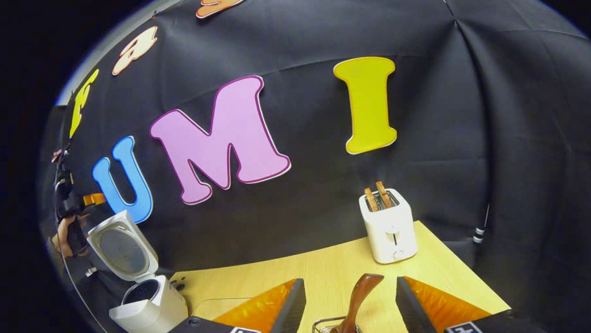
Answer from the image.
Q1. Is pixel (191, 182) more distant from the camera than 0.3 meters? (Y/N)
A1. Y

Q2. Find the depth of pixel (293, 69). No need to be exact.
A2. about 0.47 meters

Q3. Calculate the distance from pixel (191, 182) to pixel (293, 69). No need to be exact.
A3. about 0.44 meters

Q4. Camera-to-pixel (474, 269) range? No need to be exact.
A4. about 0.43 meters

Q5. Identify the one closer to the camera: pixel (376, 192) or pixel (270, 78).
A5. pixel (270, 78)

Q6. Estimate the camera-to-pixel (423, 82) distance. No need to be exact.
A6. about 0.46 meters

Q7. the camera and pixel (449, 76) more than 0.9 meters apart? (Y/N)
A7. N

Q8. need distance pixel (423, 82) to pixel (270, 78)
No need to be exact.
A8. about 0.41 meters

